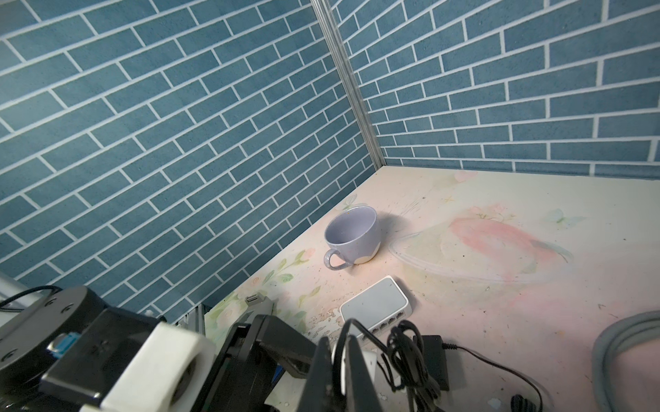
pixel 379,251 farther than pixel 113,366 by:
416 millimeters
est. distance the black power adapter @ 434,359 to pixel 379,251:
247 millimeters
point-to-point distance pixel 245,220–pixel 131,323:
625 millimeters
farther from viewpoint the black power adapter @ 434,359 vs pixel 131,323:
the black power adapter @ 434,359
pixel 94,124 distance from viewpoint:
494 millimeters
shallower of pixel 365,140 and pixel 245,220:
pixel 245,220
